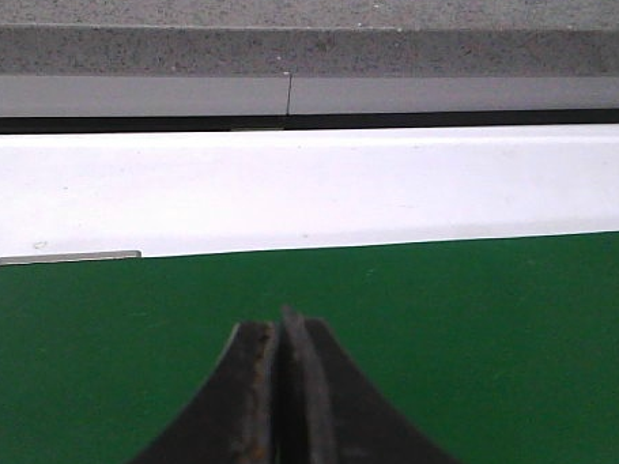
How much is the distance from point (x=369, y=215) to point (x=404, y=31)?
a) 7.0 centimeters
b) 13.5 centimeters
b
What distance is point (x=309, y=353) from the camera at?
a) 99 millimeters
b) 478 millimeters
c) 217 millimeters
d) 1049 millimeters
a
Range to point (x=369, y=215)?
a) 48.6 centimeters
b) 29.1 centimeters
a
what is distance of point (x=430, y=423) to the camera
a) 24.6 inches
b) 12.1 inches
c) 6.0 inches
b
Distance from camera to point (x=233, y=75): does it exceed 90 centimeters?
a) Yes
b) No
b
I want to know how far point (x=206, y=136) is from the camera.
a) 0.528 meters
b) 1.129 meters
a
